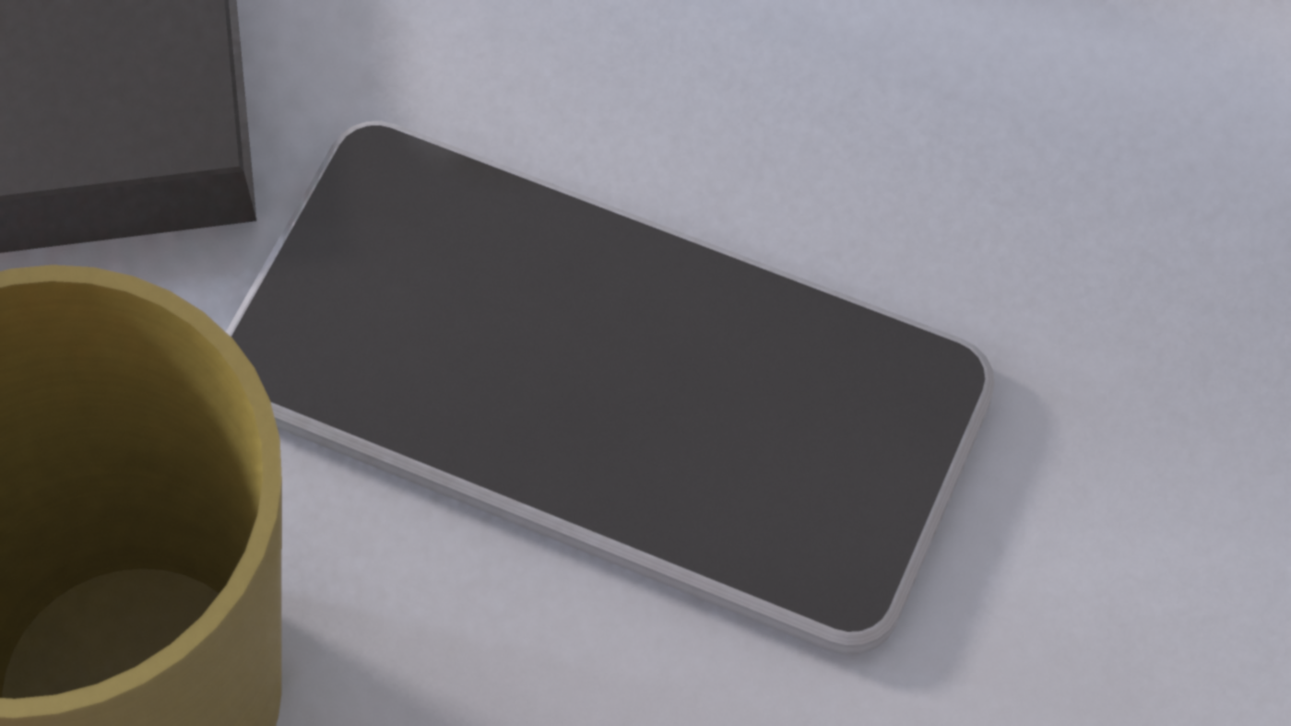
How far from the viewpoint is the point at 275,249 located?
1.867ft

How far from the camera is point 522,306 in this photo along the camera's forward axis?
1.843ft

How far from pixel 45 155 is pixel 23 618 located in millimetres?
94

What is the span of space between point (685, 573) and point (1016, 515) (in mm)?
66

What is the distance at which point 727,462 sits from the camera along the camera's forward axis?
1.793 feet

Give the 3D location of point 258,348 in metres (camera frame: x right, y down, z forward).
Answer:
(-0.076, -0.003, 0.558)

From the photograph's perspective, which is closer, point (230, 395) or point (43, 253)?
point (230, 395)

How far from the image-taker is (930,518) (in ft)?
1.776

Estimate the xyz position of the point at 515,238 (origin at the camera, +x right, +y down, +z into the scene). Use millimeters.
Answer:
(-26, -25, 569)

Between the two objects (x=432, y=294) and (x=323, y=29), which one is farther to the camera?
(x=323, y=29)

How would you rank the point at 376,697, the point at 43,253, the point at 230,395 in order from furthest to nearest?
the point at 43,253 → the point at 376,697 → the point at 230,395

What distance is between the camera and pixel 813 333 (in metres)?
0.559

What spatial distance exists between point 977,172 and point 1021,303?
1.23 inches

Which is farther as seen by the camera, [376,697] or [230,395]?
[376,697]

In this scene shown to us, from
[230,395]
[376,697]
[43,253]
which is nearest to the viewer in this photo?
[230,395]

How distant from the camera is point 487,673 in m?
0.536

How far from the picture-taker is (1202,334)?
568 mm

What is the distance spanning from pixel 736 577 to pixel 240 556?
93mm

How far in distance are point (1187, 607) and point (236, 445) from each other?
18.6cm

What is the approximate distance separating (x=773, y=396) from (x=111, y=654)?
0.135 m

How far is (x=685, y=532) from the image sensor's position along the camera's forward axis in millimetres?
540

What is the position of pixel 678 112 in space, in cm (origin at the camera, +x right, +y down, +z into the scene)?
(0.7, -5.2, 59.1)

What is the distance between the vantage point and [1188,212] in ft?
1.904
